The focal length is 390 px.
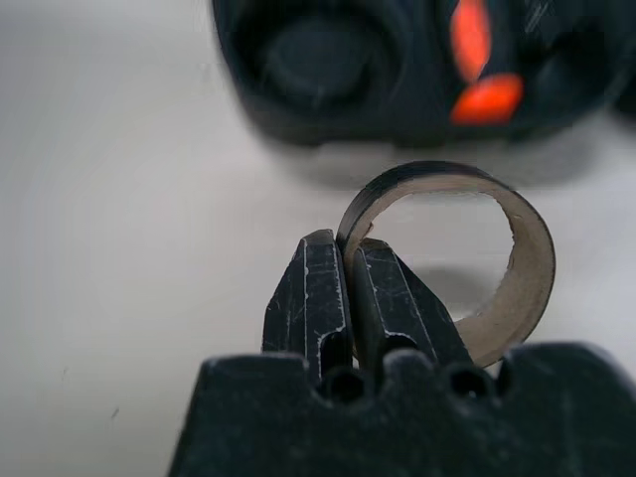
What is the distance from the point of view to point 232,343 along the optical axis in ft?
0.404

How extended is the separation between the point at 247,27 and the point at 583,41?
12.2 centimetres

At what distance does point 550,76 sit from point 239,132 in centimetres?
11.6

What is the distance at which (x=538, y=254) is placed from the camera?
9.3cm

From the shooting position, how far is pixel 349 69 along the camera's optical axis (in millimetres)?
139

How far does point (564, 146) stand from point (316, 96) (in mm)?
102

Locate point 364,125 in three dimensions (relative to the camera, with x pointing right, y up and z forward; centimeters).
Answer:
(1.7, 3.7, 12.9)

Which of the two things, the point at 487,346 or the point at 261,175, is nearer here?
the point at 487,346

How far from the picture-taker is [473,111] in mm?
135

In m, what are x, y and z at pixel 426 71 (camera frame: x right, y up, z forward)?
(0.040, 0.058, 0.137)

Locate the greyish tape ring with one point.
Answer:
(527, 279)

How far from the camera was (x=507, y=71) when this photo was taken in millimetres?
139

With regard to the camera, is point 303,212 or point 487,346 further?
point 303,212

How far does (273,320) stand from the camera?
0.069 metres

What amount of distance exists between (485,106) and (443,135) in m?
0.017

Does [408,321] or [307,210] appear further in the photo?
[307,210]

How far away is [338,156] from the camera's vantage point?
14.7 cm

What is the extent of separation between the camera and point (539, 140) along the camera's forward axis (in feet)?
0.495
